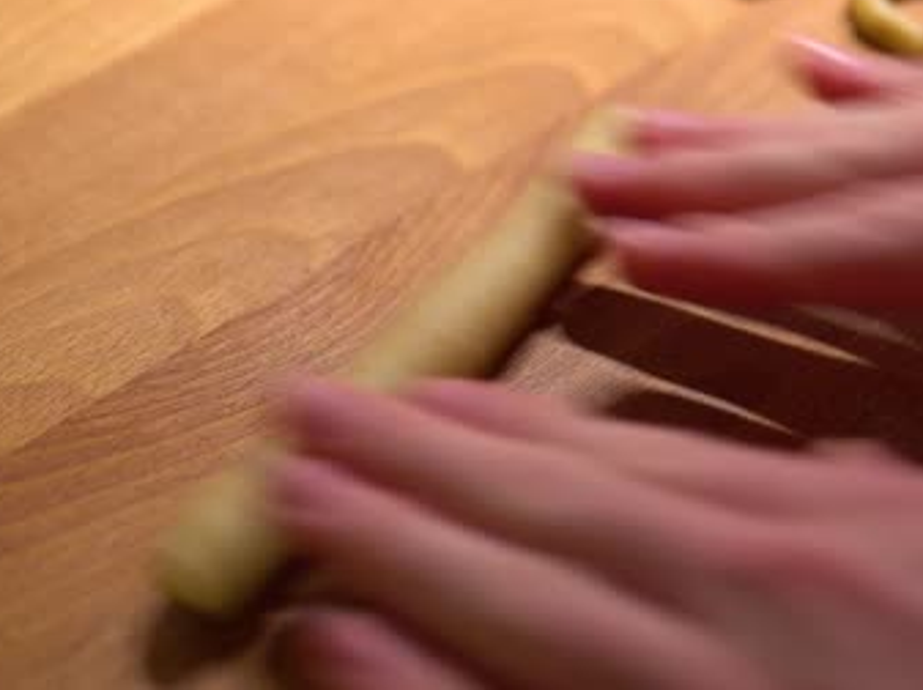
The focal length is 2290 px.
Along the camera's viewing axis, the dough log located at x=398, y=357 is 0.497 meters out.
